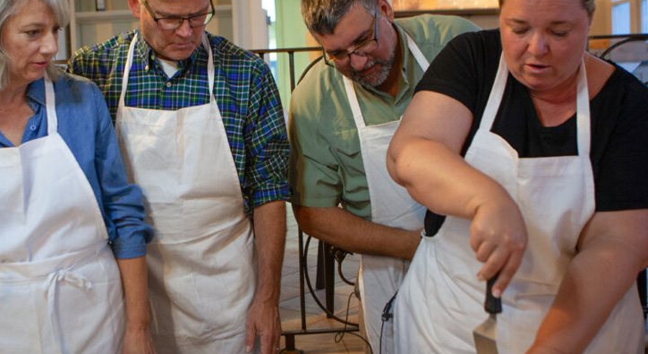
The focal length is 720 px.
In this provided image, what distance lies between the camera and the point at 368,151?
1.84 m

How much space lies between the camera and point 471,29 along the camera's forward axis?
1.97 m

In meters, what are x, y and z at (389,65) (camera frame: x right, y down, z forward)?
(0.16, -0.28, 1.81)

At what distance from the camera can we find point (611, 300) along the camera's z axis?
1206 millimetres

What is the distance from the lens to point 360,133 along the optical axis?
72.3 inches

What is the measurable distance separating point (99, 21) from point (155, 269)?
5135 mm

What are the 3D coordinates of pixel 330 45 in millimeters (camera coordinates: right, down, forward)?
(15, -315, 1738)

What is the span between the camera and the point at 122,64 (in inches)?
67.0

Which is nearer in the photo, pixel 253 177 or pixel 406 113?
pixel 406 113

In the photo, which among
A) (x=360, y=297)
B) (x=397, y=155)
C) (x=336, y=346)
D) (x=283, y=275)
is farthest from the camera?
(x=283, y=275)

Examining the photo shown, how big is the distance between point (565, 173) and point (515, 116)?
0.13 meters

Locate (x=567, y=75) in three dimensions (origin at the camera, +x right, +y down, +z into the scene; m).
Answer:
(0.42, -0.17, 1.26)

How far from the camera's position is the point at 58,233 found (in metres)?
1.40

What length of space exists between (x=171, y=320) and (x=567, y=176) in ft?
3.32

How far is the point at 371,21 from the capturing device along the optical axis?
5.70ft

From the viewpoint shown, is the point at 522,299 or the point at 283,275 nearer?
the point at 522,299

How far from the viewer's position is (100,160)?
1.48m

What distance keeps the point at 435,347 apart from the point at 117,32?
544 cm

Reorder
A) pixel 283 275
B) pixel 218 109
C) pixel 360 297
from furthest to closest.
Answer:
pixel 283 275 → pixel 360 297 → pixel 218 109

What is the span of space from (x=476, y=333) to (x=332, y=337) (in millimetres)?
2360

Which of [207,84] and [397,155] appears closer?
[397,155]

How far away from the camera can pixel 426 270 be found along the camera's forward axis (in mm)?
1495

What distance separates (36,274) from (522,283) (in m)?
0.93
